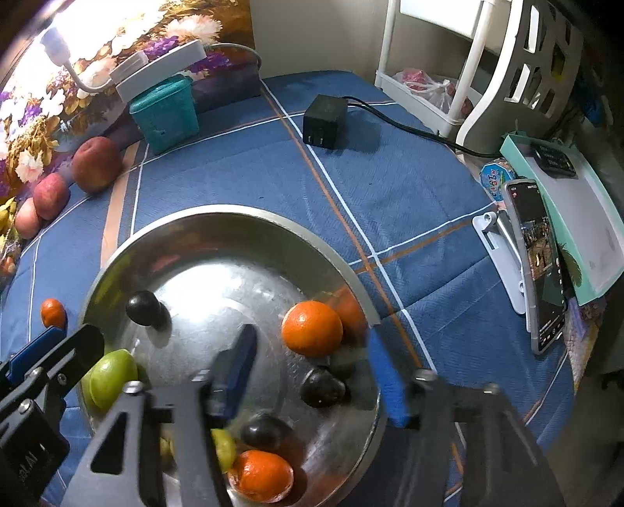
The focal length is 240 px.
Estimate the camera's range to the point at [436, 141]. 262 mm
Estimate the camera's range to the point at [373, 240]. 192 mm
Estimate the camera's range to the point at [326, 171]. 225 mm
